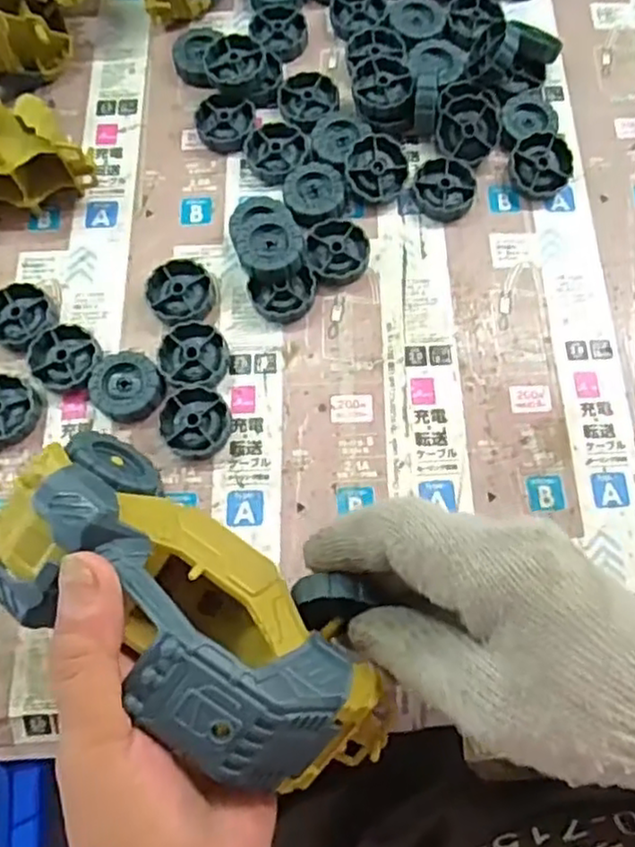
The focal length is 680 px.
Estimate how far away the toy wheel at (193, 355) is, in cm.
39.2
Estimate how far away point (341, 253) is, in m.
0.406
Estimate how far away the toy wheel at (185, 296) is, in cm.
40.6
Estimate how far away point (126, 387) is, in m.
0.377
